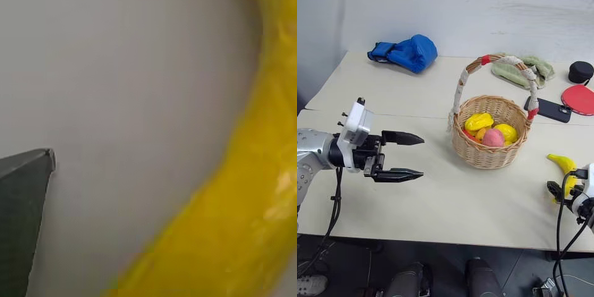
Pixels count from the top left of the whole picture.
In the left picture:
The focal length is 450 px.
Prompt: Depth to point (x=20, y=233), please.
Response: Depth: 3.4 in.

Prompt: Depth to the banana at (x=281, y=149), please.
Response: Depth: 2.9 in.

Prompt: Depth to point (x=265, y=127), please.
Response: Depth: 3.0 in.

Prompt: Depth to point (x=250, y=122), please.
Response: Depth: 3.1 in.

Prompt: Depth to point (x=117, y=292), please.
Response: Depth: 2.9 in.

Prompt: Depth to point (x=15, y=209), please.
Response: Depth: 3.3 in.

